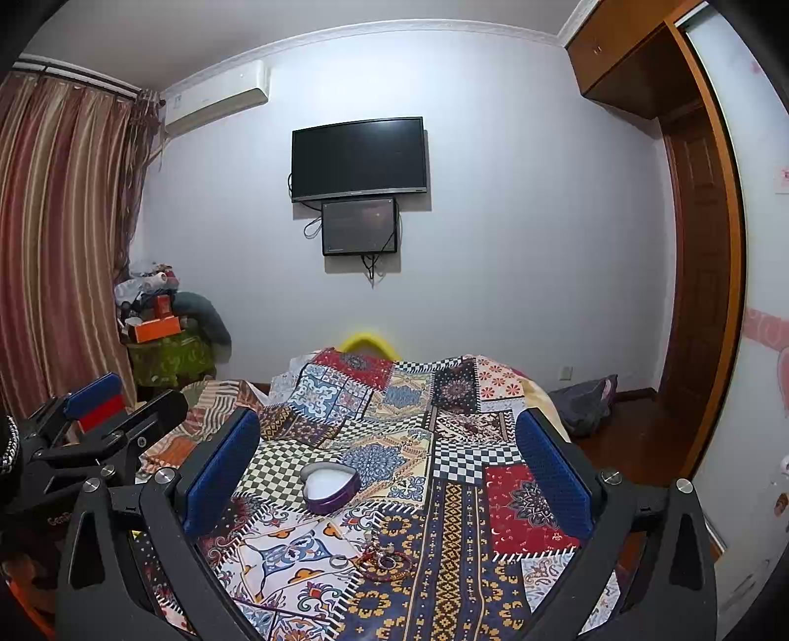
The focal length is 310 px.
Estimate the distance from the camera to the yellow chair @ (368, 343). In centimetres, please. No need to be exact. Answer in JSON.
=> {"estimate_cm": 165}
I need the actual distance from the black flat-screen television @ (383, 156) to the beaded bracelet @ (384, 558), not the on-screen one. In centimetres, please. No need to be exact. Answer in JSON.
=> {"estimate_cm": 159}
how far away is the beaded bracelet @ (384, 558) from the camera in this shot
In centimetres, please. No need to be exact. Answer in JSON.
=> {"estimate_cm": 27}
